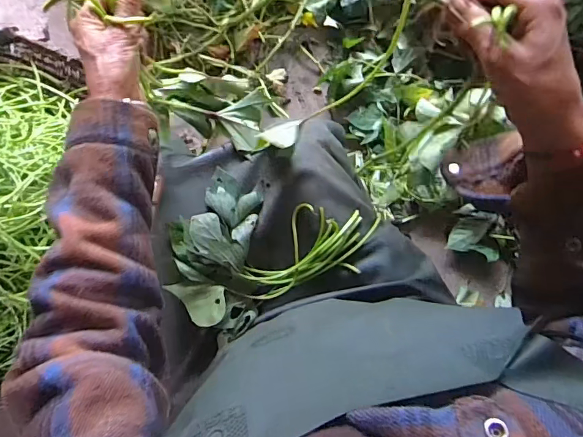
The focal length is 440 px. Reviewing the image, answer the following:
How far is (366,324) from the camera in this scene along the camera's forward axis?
0.35 metres

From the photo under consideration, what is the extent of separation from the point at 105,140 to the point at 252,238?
221mm

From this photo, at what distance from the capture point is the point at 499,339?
32.1cm

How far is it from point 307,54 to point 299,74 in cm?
4.8

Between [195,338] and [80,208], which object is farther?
[195,338]

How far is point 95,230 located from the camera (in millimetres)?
362

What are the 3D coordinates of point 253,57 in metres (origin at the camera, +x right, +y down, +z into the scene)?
(-0.087, -0.371, 1.001)

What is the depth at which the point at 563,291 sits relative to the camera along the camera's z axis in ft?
1.19

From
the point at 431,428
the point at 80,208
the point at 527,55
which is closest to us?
the point at 431,428

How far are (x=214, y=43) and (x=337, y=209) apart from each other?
629 mm

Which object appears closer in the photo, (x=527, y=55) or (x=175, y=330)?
(x=527, y=55)

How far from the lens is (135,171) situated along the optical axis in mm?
386

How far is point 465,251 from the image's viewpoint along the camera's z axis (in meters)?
0.96

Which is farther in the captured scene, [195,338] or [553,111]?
[195,338]

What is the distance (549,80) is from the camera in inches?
11.79

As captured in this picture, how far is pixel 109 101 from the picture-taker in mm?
374

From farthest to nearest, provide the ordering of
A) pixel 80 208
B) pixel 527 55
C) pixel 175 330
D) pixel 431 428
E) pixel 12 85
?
1. pixel 12 85
2. pixel 175 330
3. pixel 80 208
4. pixel 527 55
5. pixel 431 428

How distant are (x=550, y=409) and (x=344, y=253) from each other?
0.977 ft

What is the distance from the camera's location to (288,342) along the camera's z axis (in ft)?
1.14

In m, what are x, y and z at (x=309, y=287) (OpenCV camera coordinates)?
(0.022, 0.085, 0.530)

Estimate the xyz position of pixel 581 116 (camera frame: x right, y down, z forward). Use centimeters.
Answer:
(21.0, -7.4, 31.5)

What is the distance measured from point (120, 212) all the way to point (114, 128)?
7.2cm

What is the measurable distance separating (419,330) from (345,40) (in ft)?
2.65
